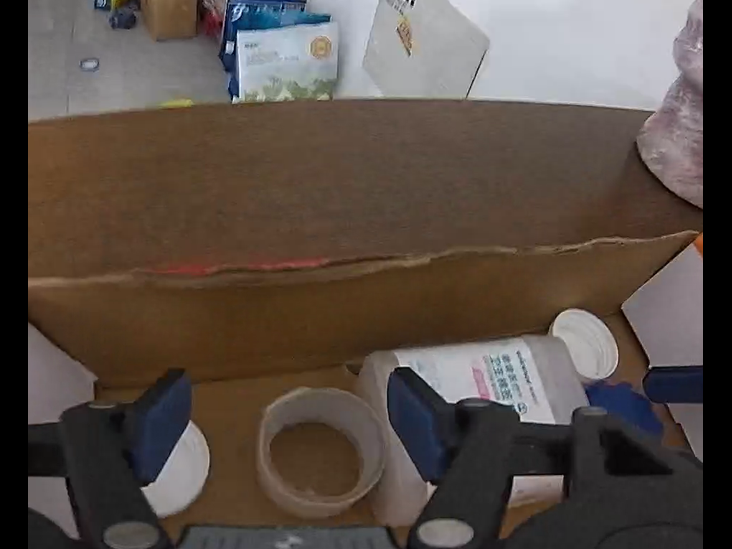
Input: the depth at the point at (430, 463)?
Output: Maybe 4.1 in.
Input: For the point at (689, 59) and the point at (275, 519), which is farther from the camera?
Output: The point at (689, 59) is more distant.
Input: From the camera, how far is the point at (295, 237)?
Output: Around 10.7 in.
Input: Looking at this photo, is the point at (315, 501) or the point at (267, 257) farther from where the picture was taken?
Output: The more distant is the point at (267, 257).
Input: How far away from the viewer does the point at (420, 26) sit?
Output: The point at (420, 26) sits about 43.8 in away.
